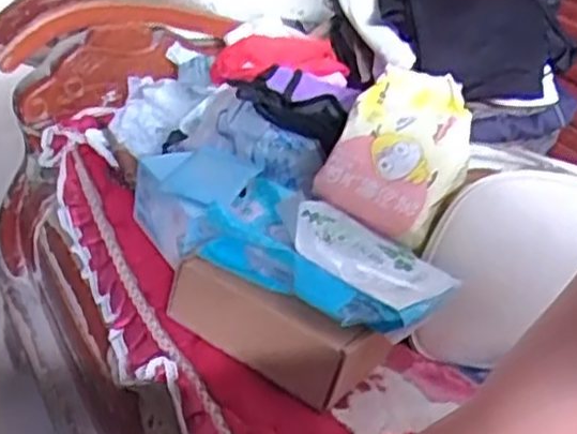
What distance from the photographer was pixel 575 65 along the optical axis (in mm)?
981

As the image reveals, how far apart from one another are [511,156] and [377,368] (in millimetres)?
318

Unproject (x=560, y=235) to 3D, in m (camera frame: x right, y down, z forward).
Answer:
(0.289, 0.019, 0.869)

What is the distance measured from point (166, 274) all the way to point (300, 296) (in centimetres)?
18.1

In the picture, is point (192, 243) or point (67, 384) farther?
point (67, 384)

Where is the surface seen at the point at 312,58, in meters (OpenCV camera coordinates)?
(0.030, -0.206, 1.046)

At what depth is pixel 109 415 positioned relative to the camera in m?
0.819

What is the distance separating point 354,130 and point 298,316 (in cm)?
24.0

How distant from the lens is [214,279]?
0.697 meters

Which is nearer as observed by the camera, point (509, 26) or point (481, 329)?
point (481, 329)

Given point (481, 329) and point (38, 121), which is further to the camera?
point (38, 121)

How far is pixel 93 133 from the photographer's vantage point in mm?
1056

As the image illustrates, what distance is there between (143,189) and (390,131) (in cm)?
26.9

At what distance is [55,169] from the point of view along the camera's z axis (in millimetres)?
987

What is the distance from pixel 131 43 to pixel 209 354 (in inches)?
21.18

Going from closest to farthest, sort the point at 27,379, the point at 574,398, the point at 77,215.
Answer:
the point at 574,398
the point at 77,215
the point at 27,379

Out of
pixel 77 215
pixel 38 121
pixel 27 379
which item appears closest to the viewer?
pixel 77 215

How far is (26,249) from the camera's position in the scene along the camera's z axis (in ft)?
3.619

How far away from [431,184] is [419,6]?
0.301 m

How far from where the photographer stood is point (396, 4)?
0.994 metres

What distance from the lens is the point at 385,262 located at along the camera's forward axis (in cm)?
74.2

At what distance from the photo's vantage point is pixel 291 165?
87.3 centimetres

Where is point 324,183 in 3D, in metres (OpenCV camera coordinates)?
(0.037, -0.034, 0.818)
